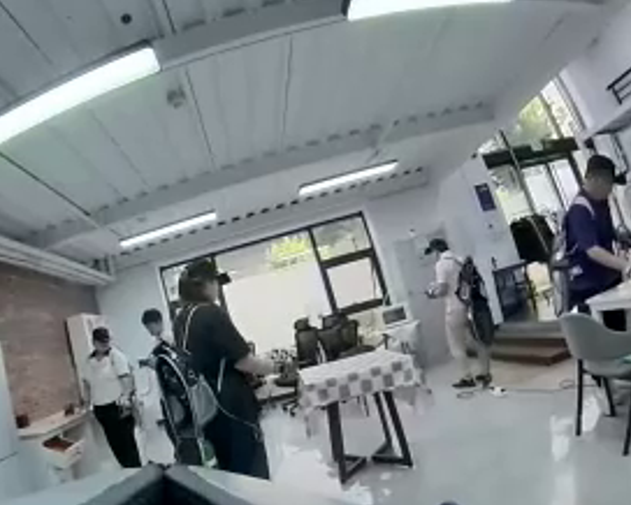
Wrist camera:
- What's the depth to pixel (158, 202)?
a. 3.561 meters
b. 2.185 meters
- a
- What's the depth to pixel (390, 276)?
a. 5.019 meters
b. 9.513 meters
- a
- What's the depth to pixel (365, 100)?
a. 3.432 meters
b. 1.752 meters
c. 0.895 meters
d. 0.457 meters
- a
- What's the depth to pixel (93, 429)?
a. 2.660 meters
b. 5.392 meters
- a
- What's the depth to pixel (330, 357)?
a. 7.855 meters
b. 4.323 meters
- b
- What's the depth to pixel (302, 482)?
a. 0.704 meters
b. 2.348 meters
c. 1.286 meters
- b
